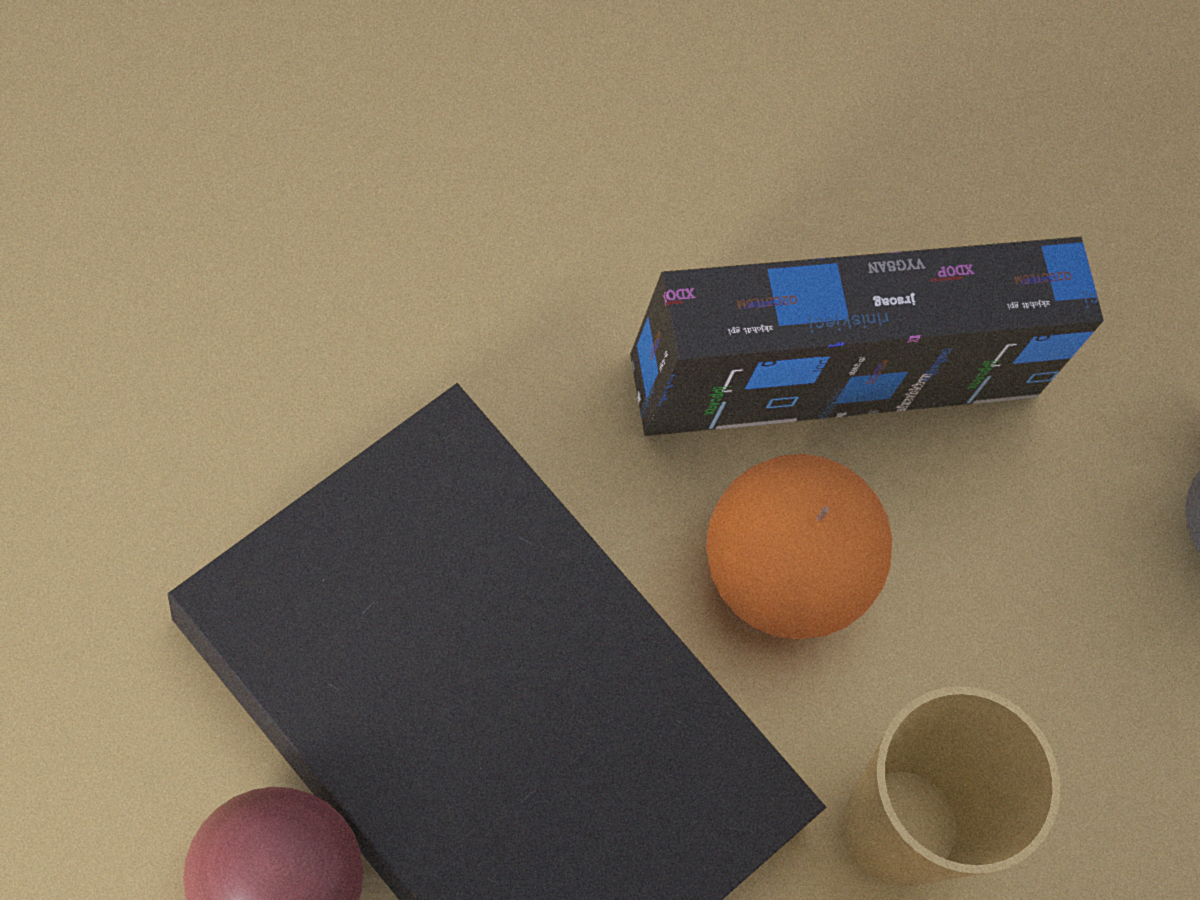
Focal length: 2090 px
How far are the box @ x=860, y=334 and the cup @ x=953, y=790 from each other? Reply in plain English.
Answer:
Close to 19.0 cm.
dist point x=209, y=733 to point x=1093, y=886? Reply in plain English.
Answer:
roughly 36.6 cm
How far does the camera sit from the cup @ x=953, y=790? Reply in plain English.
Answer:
Depth: 85.4 cm.
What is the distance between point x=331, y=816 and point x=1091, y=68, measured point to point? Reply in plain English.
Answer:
Around 52.0 cm, point to point.
